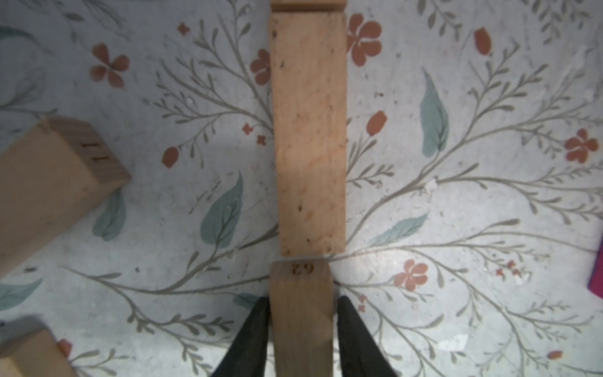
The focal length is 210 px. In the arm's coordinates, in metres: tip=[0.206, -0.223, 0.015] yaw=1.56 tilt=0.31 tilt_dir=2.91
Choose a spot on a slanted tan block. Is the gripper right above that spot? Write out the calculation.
Slanted tan block: at (300, 281)
Spot straight below the gripper: (301, 307)
Error right in the picture ≈ -0.001 m
Error up in the picture ≈ 0.019 m
Picture right, in the arm's axes = (cos(yaw), sin(yaw)) = (cos(1.56), sin(1.56)) = (0.011, 1.000)
Picture up, in the arm's axes = (-sin(yaw), cos(yaw)) = (-1.000, 0.011)
Move = error right · picture right + error up · picture up = -0.001 · (0.011, 1.000) + 0.019 · (-1.000, 0.011) = (-0.019, -0.001) m
Goal = tip + move = (0.206, -0.223) + (-0.019, -0.001) = (0.187, -0.224) m
Distance to move = √((-0.019)² + (-0.001)²) = 0.019 m
Lined up (within 0.02 m)? 0.019 < 0.02, so yes
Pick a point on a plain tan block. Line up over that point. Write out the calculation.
Plain tan block: at (308, 62)
Spot straight below the gripper: (301, 307)
Error right in the picture ≈ 0.002 m
Error up in the picture ≈ 0.091 m
Picture right, in the arm's axes = (cos(yaw), sin(yaw)) = (cos(1.56), sin(1.56)) = (0.011, 1.000)
Picture up, in the arm's axes = (-sin(yaw), cos(yaw)) = (-1.000, 0.011)
Move = error right · picture right + error up · picture up = 0.002 · (0.011, 1.000) + 0.091 · (-1.000, 0.011) = (-0.091, 0.003) m
Goal = tip + move = (0.206, -0.223) + (-0.091, 0.003) = (0.115, -0.220) m
Distance to move = √((-0.091)² + 0.003²) = 0.091 m
Lined up to begin with (within 0.02 m)? 0.091 ≥ 0.02, so no
